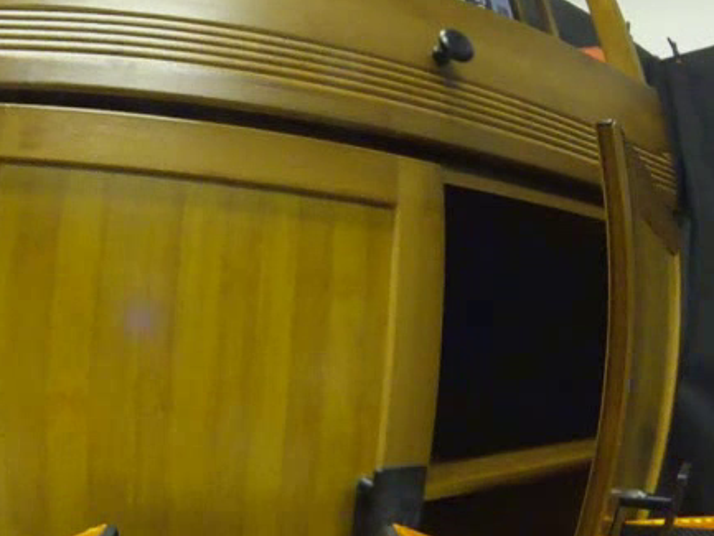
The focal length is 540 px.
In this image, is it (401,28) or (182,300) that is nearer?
(182,300)

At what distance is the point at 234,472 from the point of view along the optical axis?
0.233 m

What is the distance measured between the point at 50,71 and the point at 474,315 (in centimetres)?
42.7

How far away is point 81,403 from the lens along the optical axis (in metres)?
0.204

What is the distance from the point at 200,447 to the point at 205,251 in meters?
0.107

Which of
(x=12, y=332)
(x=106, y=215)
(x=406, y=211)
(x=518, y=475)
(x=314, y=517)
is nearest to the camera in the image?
(x=12, y=332)

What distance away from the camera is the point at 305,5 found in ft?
0.933

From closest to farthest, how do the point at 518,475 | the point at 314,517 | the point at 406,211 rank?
the point at 314,517 → the point at 406,211 → the point at 518,475

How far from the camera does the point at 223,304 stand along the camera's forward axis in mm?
240

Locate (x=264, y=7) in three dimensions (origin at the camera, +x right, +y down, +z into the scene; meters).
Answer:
(-0.046, -0.175, 0.272)

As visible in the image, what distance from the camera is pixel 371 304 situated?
0.274 m

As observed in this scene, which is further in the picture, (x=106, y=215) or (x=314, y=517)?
(x=314, y=517)

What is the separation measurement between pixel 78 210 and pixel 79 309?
0.170 ft

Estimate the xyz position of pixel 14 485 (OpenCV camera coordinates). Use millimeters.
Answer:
(-151, 113, 182)

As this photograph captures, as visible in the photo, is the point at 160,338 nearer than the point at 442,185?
Yes

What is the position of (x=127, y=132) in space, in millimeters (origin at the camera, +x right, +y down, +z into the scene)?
(-106, -75, 226)

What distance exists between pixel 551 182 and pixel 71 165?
309 mm

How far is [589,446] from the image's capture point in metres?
0.407

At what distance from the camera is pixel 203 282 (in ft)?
0.777

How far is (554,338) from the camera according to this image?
52.5cm

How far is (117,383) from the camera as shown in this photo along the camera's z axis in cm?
21.4

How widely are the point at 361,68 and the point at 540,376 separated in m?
0.387

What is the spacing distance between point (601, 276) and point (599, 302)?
1.20 inches
